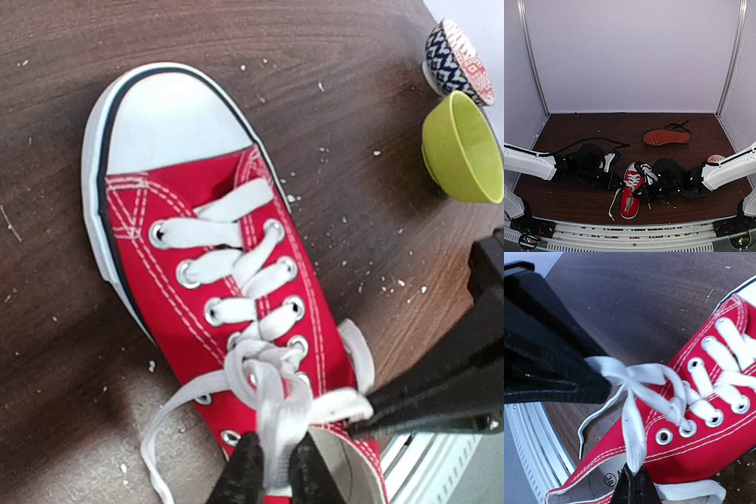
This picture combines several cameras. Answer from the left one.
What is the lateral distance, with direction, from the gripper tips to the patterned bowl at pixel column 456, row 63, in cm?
Around 18.4 centimeters to the right.
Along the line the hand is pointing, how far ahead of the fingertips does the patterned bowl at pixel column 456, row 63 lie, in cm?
Roughly 28.7 centimeters.
